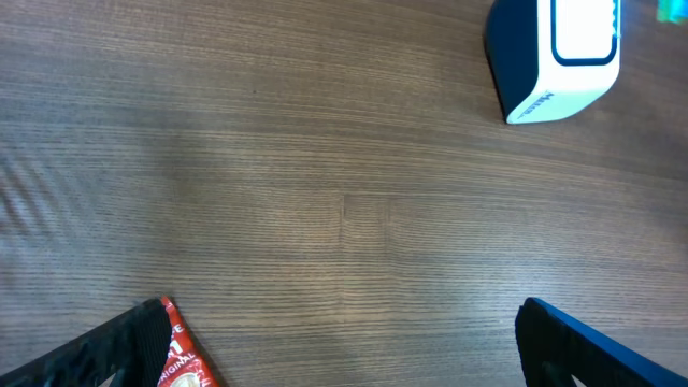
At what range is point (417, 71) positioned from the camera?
0.32m

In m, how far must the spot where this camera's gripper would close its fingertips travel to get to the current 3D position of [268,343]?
0.16

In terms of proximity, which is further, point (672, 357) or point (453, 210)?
point (672, 357)

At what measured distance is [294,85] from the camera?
0.28m

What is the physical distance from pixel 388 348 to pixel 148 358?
19.7 centimetres

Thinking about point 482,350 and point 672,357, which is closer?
point 482,350

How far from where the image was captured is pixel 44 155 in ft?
0.73

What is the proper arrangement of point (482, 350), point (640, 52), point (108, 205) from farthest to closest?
point (640, 52) → point (482, 350) → point (108, 205)

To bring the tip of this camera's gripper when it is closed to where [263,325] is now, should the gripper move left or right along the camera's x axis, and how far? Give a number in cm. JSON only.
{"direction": "left", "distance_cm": 5.4}

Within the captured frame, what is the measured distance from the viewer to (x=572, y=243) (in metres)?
0.32

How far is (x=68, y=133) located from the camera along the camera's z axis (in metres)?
0.23

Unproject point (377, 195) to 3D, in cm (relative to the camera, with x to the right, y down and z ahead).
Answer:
(2.6, 0.1, 27.7)

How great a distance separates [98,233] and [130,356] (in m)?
0.18

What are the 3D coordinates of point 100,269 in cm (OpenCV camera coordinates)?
(-15.3, 4.7, 21.5)

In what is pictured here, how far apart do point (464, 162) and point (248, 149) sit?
0.18m

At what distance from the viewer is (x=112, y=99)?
0.24m

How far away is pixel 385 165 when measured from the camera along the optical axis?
0.935ft

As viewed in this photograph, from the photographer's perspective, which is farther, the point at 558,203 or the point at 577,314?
the point at 558,203

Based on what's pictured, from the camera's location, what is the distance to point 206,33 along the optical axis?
0.27 metres

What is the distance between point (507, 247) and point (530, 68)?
5.90 inches

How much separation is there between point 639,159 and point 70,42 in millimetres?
526

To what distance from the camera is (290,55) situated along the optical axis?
11.24 inches

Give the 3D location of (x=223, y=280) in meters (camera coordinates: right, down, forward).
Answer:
(-0.082, 0.057, 0.233)

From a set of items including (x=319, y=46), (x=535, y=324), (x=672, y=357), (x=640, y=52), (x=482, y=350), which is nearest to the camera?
(x=535, y=324)

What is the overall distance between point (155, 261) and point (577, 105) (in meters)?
0.37

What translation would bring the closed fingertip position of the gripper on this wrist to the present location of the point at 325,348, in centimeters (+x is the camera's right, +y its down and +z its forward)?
(-1.3, 7.3, 14.5)

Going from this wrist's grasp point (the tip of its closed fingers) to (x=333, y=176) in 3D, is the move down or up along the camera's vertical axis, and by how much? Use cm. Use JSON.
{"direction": "up", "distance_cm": 4.7}
